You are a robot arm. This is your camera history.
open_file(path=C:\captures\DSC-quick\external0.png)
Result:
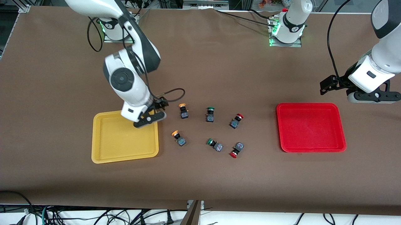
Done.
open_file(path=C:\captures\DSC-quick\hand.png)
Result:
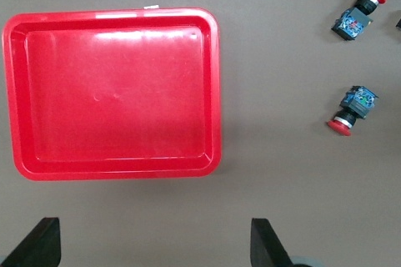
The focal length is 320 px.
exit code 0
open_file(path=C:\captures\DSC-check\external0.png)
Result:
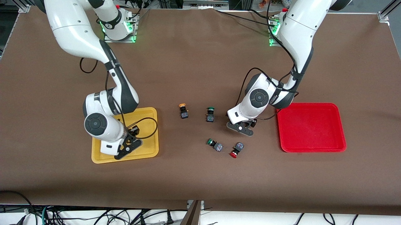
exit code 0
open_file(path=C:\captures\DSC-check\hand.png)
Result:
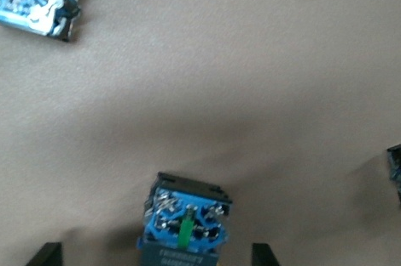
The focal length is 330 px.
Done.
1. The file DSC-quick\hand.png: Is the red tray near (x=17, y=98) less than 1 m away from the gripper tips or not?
yes
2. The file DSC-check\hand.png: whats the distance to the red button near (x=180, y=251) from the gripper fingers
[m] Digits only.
0.029
